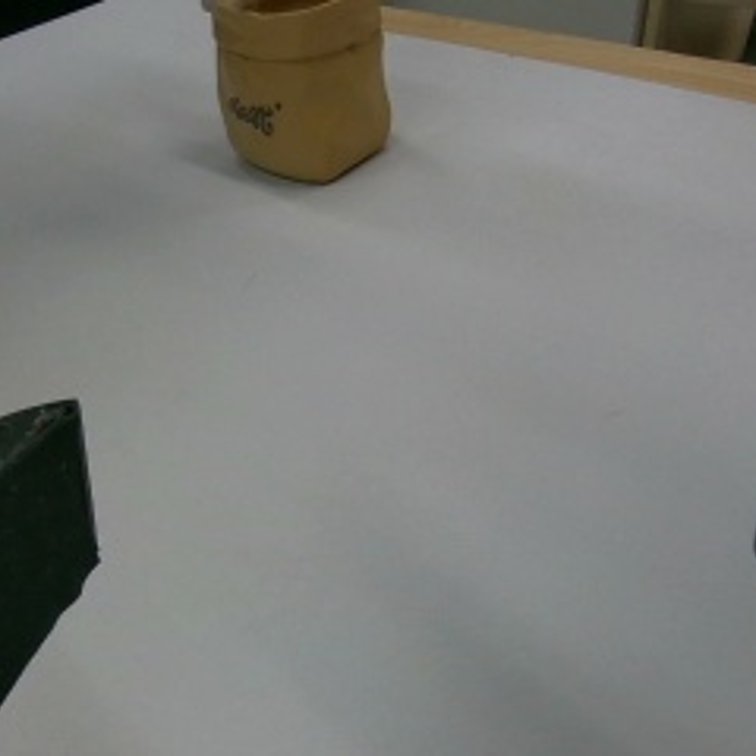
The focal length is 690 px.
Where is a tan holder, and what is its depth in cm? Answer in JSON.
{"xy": [303, 86], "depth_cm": 29.3}
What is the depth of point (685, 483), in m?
0.183
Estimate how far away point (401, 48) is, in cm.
44.3
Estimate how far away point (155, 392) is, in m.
0.234
